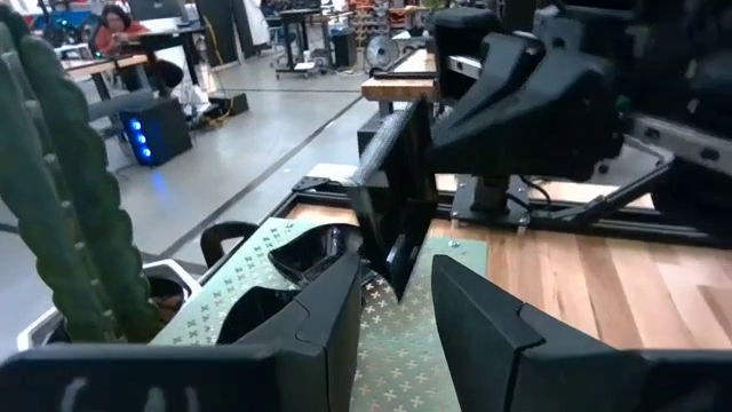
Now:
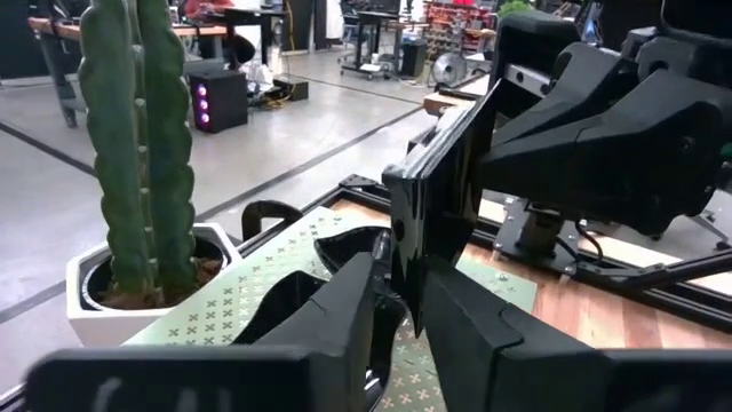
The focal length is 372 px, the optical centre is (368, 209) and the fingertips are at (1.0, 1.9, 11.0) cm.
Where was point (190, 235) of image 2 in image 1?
[142, 277]
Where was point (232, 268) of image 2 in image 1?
[194, 299]
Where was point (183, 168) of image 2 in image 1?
[116, 213]
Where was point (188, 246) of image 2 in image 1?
[142, 289]
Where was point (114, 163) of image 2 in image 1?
[41, 224]
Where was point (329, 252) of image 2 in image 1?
[286, 260]
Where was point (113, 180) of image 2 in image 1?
[43, 242]
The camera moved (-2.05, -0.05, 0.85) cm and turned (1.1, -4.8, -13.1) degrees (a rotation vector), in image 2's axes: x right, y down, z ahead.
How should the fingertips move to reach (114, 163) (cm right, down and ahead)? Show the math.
Same point in image 1: (41, 224)
Lens distortion: small, but the point shifts too little to triangulate reliably
Estimated depth ≈ 26.5 cm
Right of the camera ≈ -18.3 cm
Down from the camera ≈ -3.3 cm
Offset = (right, down, depth) − fingertips = (-18.3, -3.3, 26.5) − (1.0, 1.9, 11.0) = (-19.3, -5.2, 15.5) cm
Between the fingers? no
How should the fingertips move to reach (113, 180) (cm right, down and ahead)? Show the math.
Same point in image 1: (43, 242)
Lens distortion: small
With the camera's turn undone = (43, 242) rotated by (-1.1, 4.8, 13.1) degrees = (94, 180)
Parallax in x = 94 − 113 = -19 px
Pixels from centre = 94 − 368 = -274 px
Depth = (focal length × move right − pixels from centre × move ahead) ÷ parallax = (372 × (-2.05) − (-274) × 0.85) ÷ (-19) = (-762.6 − (-232.9)) ÷ (-19) = -529.7 ÷ (-19) = 27.9 cm
Right of the camera ≈ -19.3 cm
Down from the camera ≈ -2.2 cm
Offset = (right, down, depth) − fingertips = (-19.3, -2.2, 27.9) − (1.0, 1.9, 11.0) = (-20.3, -4.1, 16.9) cm
Between the fingers? no
